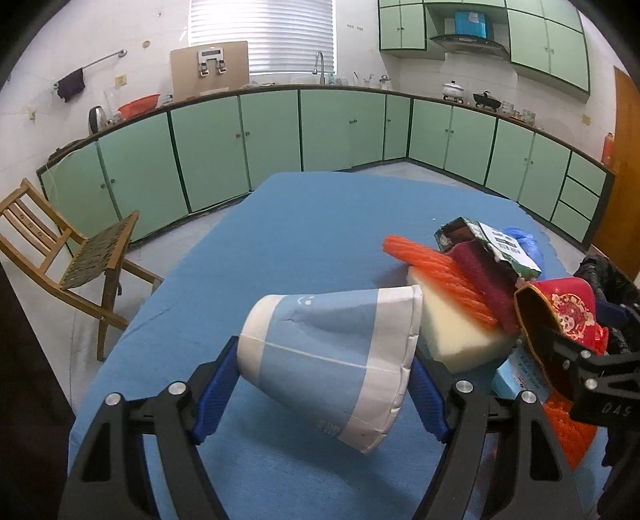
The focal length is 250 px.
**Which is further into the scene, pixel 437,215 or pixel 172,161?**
The farther one is pixel 172,161.

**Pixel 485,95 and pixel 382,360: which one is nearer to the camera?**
pixel 382,360

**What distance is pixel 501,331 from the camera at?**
Looks like 14.1 centimetres.

